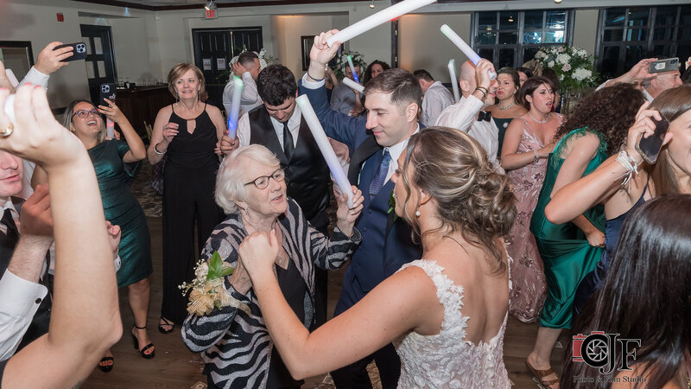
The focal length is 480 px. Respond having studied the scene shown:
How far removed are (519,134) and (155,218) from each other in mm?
4479

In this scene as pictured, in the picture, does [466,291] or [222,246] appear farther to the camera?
[222,246]

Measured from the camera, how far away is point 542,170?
3488 mm

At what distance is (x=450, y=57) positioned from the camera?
44.0ft

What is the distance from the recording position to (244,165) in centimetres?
192

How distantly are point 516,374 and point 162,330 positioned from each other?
235cm

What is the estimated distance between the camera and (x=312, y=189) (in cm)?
300

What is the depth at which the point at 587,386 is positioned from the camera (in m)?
1.06

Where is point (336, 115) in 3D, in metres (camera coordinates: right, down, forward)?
(-0.05, -0.43, 2.62)

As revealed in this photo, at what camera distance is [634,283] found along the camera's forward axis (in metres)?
1.03

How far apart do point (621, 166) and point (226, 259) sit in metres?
1.47

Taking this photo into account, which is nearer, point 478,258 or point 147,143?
point 478,258

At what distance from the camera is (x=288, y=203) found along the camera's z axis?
218 centimetres

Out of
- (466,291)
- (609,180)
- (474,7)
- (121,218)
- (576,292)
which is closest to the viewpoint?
(466,291)

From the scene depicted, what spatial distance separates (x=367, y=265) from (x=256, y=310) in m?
0.57

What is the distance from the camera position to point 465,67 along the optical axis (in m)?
3.08

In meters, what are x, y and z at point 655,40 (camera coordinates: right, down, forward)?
(6.90, -3.44, 10.78)

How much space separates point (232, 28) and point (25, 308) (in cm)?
1294

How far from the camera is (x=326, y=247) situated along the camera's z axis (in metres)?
2.10

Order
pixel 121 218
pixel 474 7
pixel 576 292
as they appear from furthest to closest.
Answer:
pixel 474 7, pixel 121 218, pixel 576 292

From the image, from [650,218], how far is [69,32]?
37.3 ft

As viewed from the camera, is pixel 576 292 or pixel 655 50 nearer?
pixel 576 292

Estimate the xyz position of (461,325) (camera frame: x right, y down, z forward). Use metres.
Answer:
(0.31, 0.35, 1.29)
